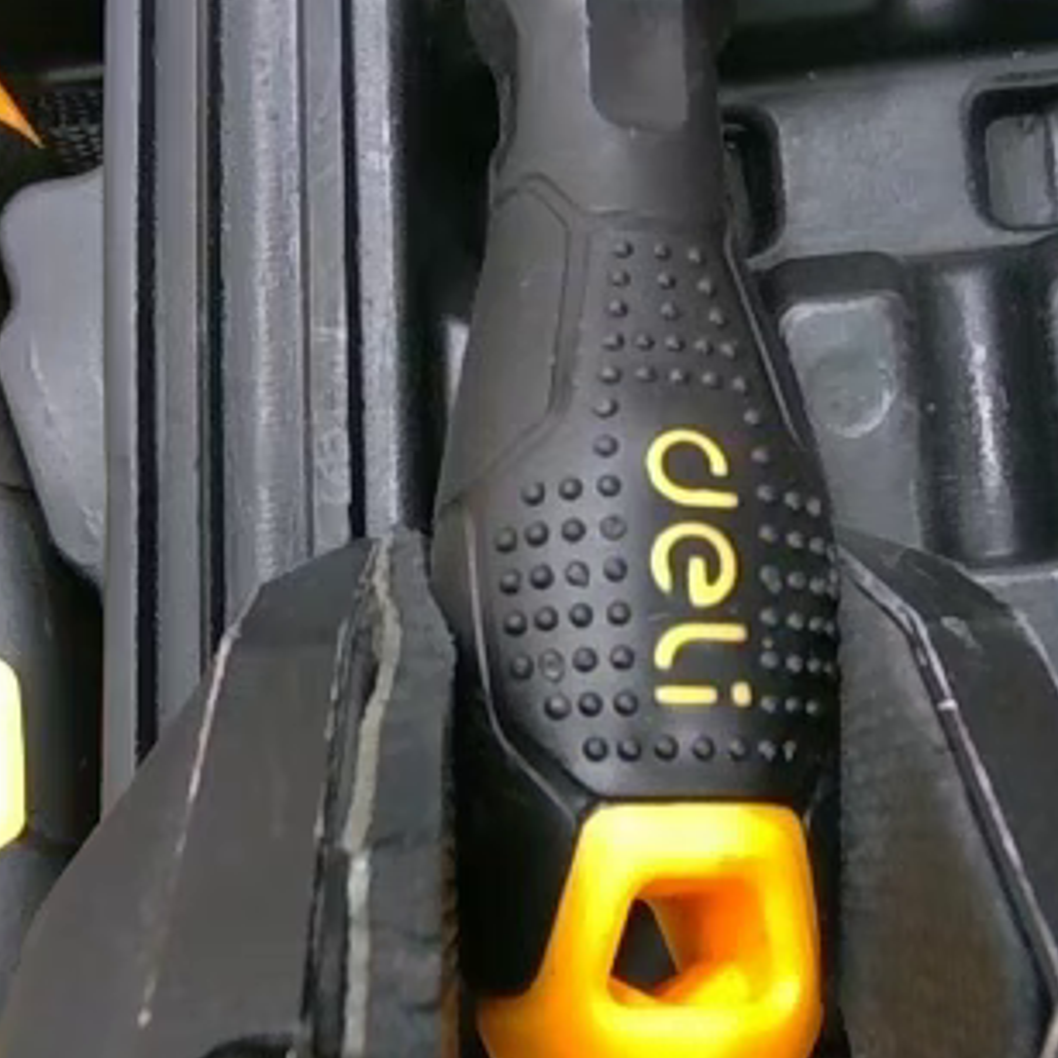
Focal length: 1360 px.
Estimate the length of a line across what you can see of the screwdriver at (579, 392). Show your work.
Physical size ≈ 2.2 cm
Edge pixels: (460, 392), (794, 392)
Size in the image = 794 − 460 = 334 px
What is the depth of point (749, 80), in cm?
12.5
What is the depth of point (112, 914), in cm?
6.0
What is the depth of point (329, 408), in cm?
10.6
